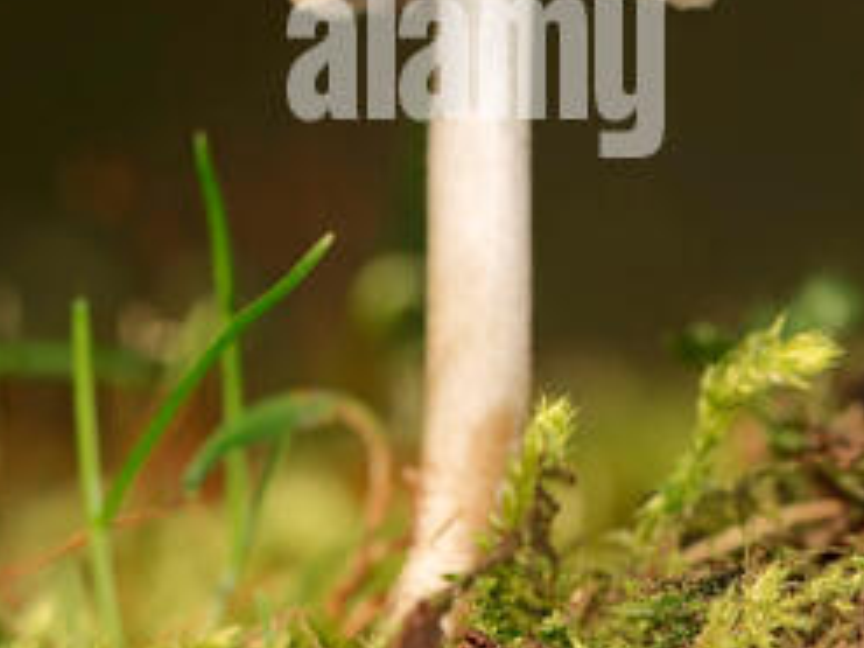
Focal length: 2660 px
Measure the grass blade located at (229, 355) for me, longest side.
About 1.1 inches

